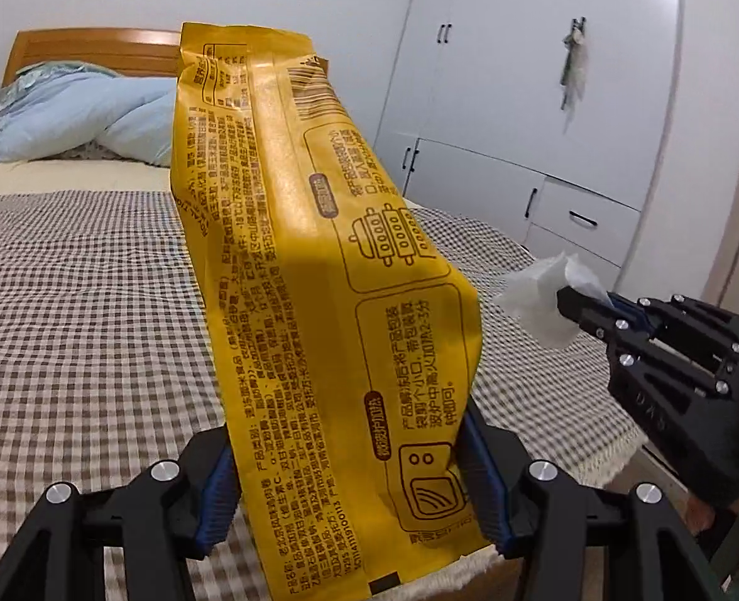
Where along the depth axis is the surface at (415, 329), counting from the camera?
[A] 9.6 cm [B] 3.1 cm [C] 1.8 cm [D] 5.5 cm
A
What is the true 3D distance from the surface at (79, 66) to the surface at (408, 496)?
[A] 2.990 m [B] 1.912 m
B
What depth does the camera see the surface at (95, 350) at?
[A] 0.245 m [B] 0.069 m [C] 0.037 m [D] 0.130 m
A
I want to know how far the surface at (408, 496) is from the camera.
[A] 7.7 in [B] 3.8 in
B
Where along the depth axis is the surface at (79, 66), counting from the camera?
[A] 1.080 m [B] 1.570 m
A
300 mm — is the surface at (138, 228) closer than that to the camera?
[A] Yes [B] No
B
